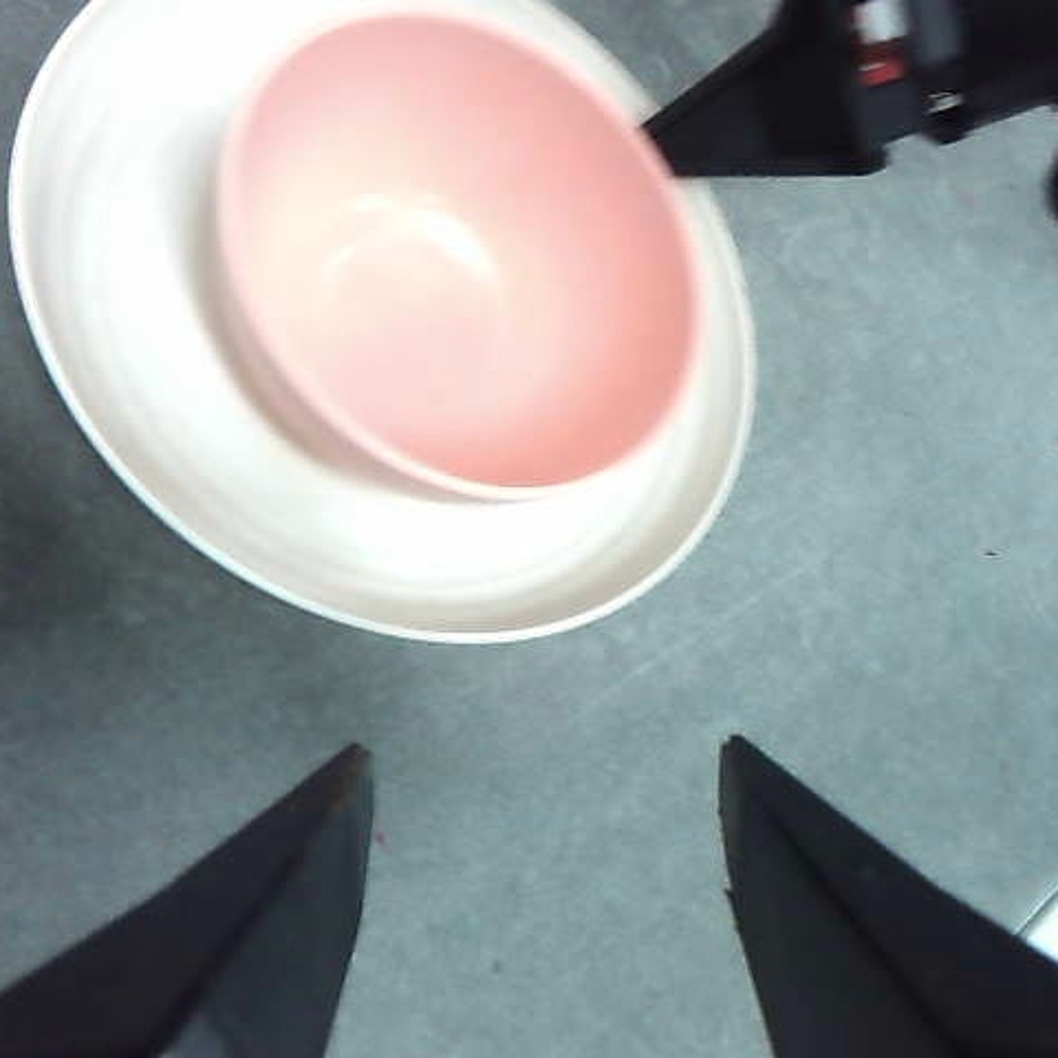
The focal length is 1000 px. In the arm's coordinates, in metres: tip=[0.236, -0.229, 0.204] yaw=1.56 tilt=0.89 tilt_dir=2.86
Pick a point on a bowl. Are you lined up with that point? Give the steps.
Bowl: pixel (457, 258)
Where the gripper would land, going straight down: (345, 935)
Error right in the image ≈ 0.010 m
Error up in the image ≈ 0.201 m
Image right, in the arm's axes = (cos(yaw), sin(yaw)) = (cos(1.56), sin(1.56)) = (0.011, 1.000)
Image up, in the arm's axes = (-sin(yaw), cos(yaw)) = (-1.000, 0.011)
Move = error right * image right + error up * image up = 0.010 * (0.011, 1.000) + 0.201 * (-1.000, 0.011) = (-0.201, 0.012) m
New position = tip + move = (0.236, -0.229) + (-0.201, 0.012) = (0.035, -0.217) m
Distance to move = sqrt((-0.201)^2 + 0.012^2) = 0.201 m
Lined up (within 0.02 m)? 0.201 >= 0.02, so no
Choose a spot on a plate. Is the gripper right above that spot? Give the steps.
Plate: pixel (139, 89)
Where the gripper would land, going straight down: (345, 935)
Error right in the image ≈ -0.088 m
Error up in the image ≈ 0.213 m
Image right, in the arm's axes = (cos(yaw), sin(yaw)) = (cos(1.56), sin(1.56)) = (0.011, 1.000)
Image up, in the arm's axes = (-sin(yaw), cos(yaw)) = (-1.000, 0.011)
Move = error right * image right + error up * image up = -0.088 * (0.011, 1.000) + 0.213 * (-1.000, 0.011) = (-0.214, -0.086) m
New position = tip + move = (0.236, -0.229) + (-0.214, -0.086) = (0.022, -0.315) m
Distance to move = sqrt((-0.214)^2 + (-0.086)^2) = 0.231 m
Lined up (within 0.02 m)? 0.231 >= 0.02, so no
